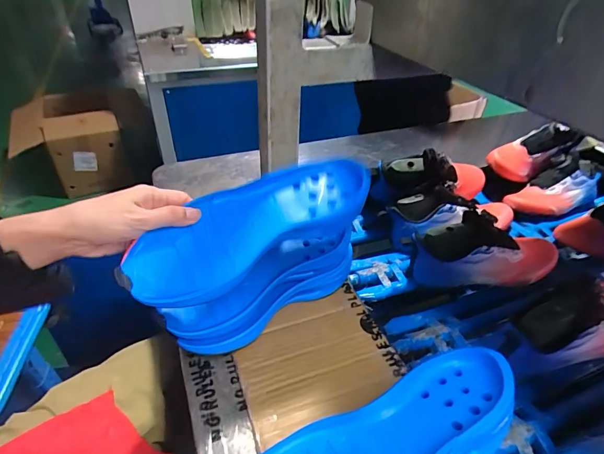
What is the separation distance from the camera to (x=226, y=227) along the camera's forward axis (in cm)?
38.1

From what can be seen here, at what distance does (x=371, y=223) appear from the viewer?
0.720 metres

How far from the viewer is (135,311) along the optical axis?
98.5 cm

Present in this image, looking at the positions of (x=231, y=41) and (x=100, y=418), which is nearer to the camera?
(x=100, y=418)

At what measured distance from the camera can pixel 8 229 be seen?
314 millimetres

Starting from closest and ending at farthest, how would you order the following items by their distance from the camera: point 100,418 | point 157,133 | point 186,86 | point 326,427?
point 326,427, point 100,418, point 186,86, point 157,133

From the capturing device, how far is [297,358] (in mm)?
436

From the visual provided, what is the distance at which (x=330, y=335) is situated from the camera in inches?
18.26

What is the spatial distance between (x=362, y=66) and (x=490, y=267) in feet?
1.188

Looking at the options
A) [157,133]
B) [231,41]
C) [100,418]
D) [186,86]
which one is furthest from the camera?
[231,41]

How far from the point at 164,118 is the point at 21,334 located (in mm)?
1053

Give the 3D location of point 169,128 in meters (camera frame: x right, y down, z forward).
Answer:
(-0.551, -0.408, 1.554)

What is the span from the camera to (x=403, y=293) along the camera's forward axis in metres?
0.590

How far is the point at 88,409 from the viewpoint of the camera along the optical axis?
472mm

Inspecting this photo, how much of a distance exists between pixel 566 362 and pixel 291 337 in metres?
0.344

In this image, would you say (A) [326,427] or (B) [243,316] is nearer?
(A) [326,427]

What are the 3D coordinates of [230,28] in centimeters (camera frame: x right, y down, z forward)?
(-38.4, -106.9, 202.2)

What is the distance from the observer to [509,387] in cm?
32.5

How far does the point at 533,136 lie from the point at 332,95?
495 millimetres

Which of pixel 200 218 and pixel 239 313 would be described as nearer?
pixel 200 218

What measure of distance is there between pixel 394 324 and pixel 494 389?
20.5 centimetres

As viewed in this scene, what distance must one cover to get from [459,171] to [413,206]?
0.150 m

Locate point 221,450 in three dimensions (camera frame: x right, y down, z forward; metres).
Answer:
(-0.077, 0.215, 0.361)
